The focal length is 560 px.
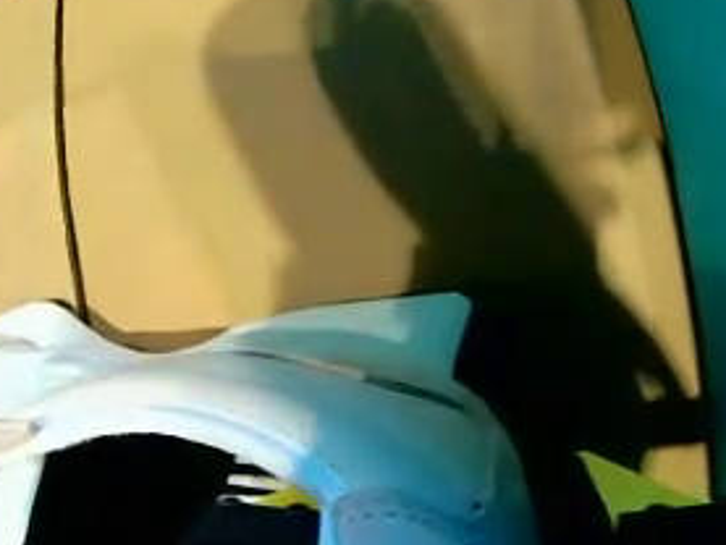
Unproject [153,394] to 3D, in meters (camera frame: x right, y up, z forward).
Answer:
(-0.037, -0.021, 0.091)

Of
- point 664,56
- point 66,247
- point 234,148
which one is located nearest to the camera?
point 664,56

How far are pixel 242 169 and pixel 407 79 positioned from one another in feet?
0.20

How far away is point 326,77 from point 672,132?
0.11 m

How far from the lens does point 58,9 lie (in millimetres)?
195

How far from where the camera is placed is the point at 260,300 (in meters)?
0.17

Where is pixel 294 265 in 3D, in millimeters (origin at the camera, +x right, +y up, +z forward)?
(-21, 2, 171)

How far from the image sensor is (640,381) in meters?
0.15

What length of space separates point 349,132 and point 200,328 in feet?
0.27

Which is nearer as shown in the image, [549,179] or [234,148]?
[549,179]

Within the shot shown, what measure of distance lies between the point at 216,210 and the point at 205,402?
3.98 inches

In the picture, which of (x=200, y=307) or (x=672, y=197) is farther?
(x=200, y=307)

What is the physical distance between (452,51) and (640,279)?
8.9 cm

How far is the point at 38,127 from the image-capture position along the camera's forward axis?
0.651ft

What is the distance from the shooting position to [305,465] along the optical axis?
0.08 metres

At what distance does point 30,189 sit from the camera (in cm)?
20.1

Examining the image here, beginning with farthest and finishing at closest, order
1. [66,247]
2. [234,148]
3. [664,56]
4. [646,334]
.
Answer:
[66,247] > [234,148] > [646,334] > [664,56]

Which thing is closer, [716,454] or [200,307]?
[716,454]

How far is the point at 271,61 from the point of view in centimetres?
17.1

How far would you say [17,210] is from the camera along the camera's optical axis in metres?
0.20

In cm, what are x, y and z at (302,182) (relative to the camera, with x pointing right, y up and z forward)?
(-1.9, 2.8, 17.0)

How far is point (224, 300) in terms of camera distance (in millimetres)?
179

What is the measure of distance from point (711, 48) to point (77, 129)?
21.2cm
